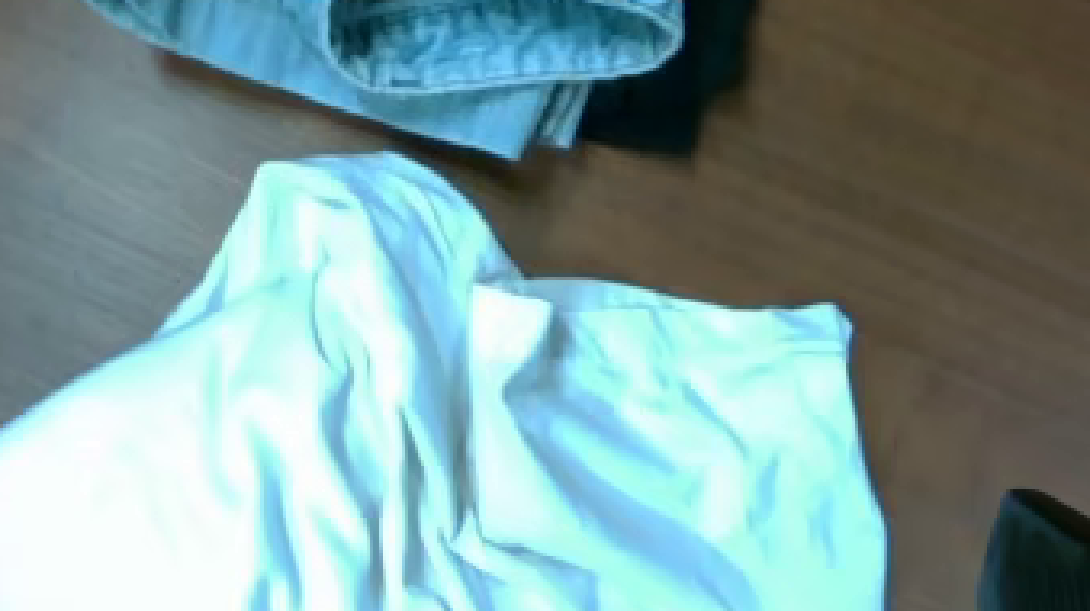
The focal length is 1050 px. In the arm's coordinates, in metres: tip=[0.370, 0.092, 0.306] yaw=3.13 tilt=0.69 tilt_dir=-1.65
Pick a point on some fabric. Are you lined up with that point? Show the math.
Fabric: at (438, 14)
Spot straight below the gripper: (435, 448)
Gap right in the image ≈ -0.003 m
Gap up in the image ≈ 0.159 m
Image right, in the arm's axes = (cos(yaw), sin(yaw)) = (cos(3.13), sin(3.13)) = (-1.000, 0.012)
Image up, in the arm's axes = (-sin(yaw), cos(yaw)) = (-0.012, -1.000)
Move = gap right · image right + gap up · image up = -0.003 · (-1.000, 0.012) + 0.159 · (-0.012, -1.000) = (0.001, -0.159) m
New position = tip + move = (0.370, 0.092) + (0.001, -0.159) = (0.371, -0.067) m
Length of the move = √(0.001² + (-0.159)²) = 0.159 m
Lined up (within 0.02 m)? 0.159 ≥ 0.02, so no
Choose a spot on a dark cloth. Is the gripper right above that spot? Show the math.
Dark cloth: at (647, 107)
Spot straight below the gripper: (435, 448)
Gap right in the image ≈ 0.083 m
Gap up in the image ≈ 0.134 m
Image right, in the arm's axes = (cos(yaw), sin(yaw)) = (cos(3.13), sin(3.13)) = (-1.000, 0.012)
Image up, in the arm's axes = (-sin(yaw), cos(yaw)) = (-0.012, -1.000)
Move = gap right · image right + gap up · image up = 0.083 · (-1.000, 0.012) + 0.134 · (-0.012, -1.000) = (-0.085, -0.133) m
New position = tip + move = (0.370, 0.092) + (-0.085, -0.133) = (0.285, -0.041) m
Length of the move = √((-0.085)² + (-0.133)²) = 0.158 m
Lined up (within 0.02 m)? 0.158 ≥ 0.02, so no
